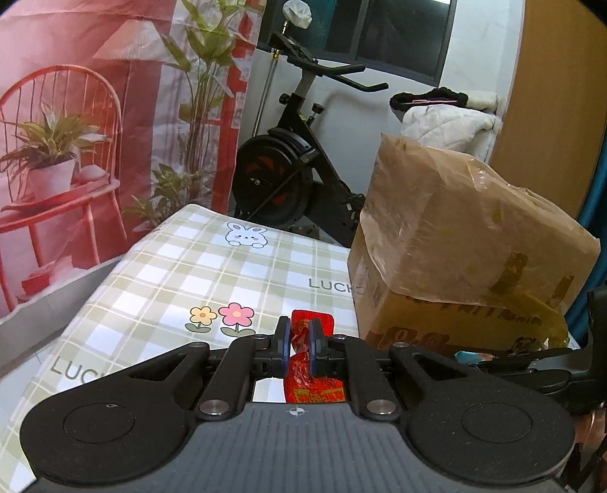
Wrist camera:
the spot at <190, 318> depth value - 11.9 inches
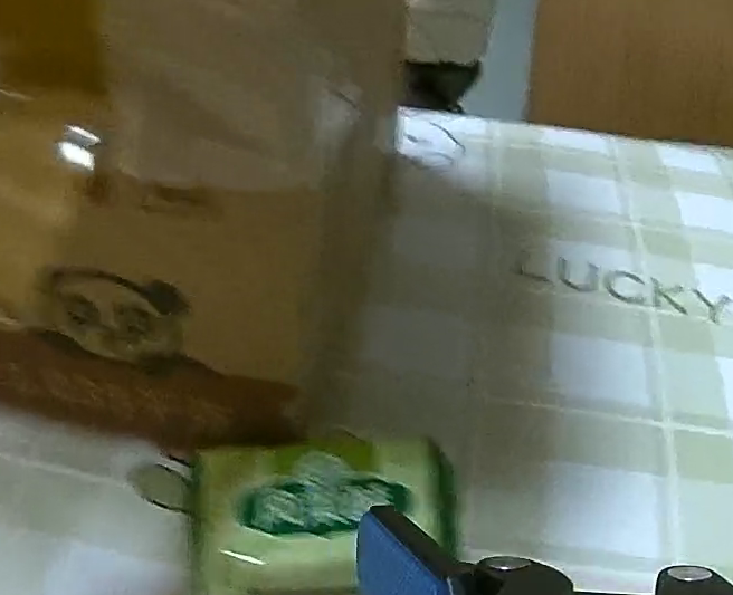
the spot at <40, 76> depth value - 6.9 inches
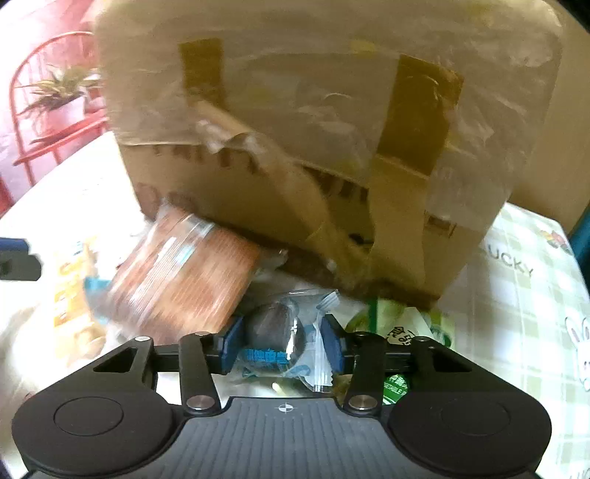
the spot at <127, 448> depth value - 1.5 inches
